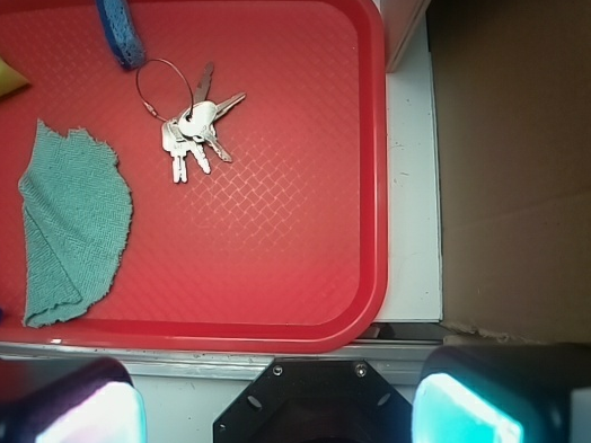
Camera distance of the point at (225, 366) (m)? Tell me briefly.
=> The distance between the lens and the point at (225, 366) is 0.29m.
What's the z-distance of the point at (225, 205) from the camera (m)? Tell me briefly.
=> Along the camera's viewing axis, the point at (225, 205) is 0.30m out.
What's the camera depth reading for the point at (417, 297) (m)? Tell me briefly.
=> The range from the camera to the point at (417, 297) is 0.31m.
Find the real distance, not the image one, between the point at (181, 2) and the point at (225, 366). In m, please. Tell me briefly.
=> The distance of the point at (181, 2) from the point at (225, 366) is about 0.31m.
